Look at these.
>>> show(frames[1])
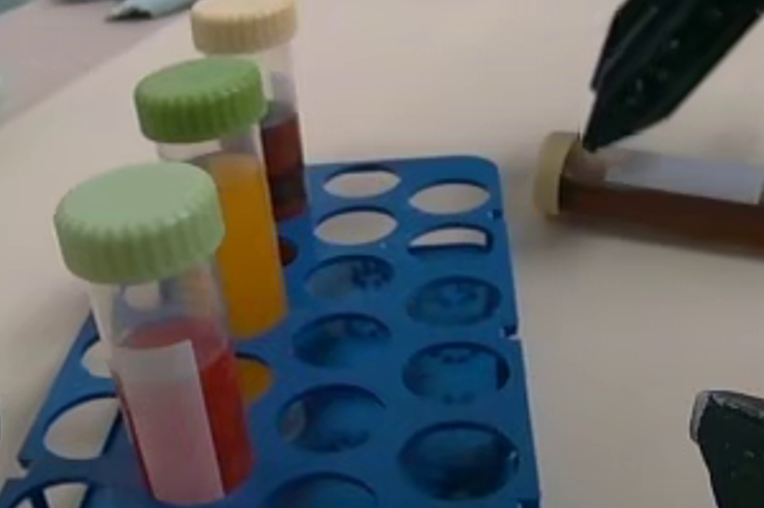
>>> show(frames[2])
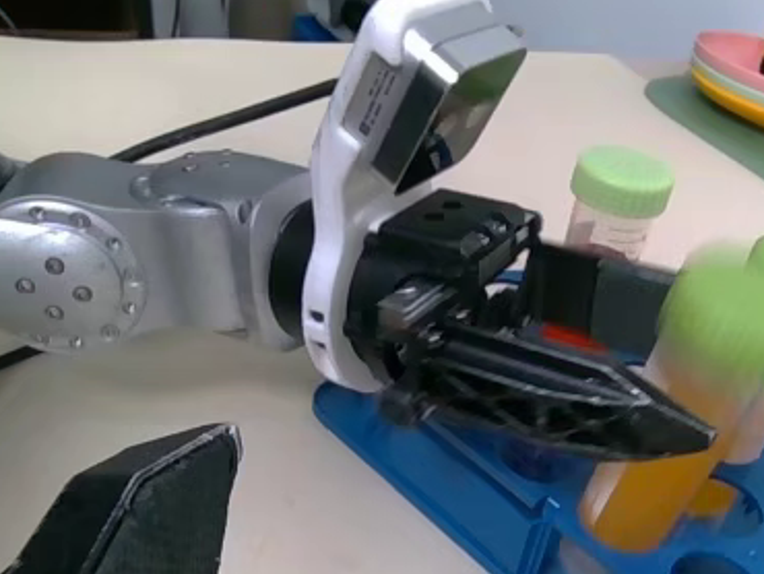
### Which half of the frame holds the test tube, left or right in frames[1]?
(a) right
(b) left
(a) right

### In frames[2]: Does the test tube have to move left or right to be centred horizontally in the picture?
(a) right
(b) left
(b) left

